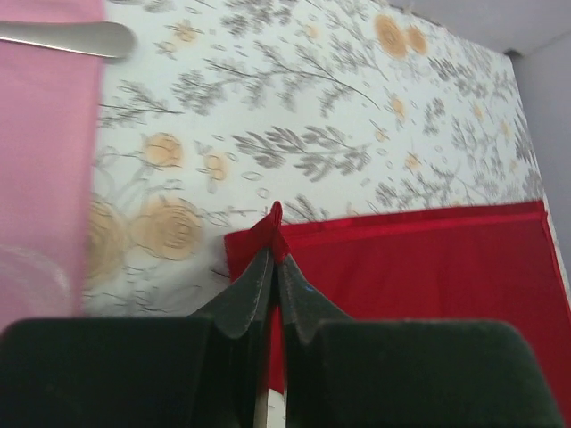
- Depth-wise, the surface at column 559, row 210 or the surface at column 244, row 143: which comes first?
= surface at column 244, row 143
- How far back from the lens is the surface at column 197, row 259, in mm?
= 167
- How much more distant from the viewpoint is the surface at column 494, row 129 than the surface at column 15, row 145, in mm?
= 246
